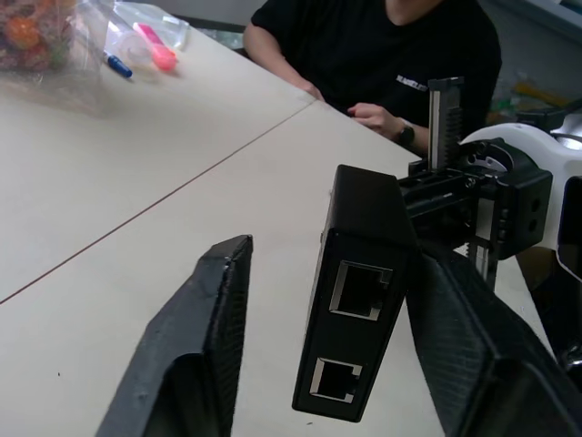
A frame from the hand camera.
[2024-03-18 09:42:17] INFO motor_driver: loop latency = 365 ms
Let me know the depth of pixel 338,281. Along the camera's viewing axis, pixel 338,281 is 8.8 centimetres out.
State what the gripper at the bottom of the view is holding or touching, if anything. It appears to be touching a black box with two square ports, which is against its right finger.
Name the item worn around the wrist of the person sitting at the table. a dark watch
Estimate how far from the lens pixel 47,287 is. Looking through the camera, pixel 47,287 is about 20.7 centimetres away.
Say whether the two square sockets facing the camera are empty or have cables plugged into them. empty
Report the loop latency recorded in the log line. The loop latency recorded is 365 ms.
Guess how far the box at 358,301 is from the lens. The box at 358,301 has a depth from the camera of 8.9 centimetres.
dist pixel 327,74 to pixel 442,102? The 3D distance between pixel 327,74 and pixel 442,102 comes to 77.5 centimetres.
